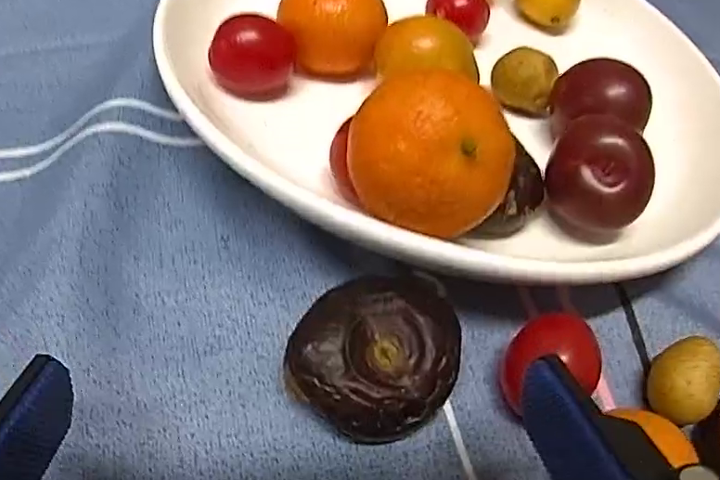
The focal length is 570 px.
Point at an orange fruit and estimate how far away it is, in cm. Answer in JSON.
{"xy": [430, 153], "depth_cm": 12.9}
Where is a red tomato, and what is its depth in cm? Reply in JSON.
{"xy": [254, 53], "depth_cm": 20.1}
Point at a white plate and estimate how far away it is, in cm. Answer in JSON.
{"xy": [275, 145], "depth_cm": 20.1}
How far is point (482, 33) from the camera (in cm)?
24.7
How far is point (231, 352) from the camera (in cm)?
15.5
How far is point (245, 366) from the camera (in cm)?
15.3
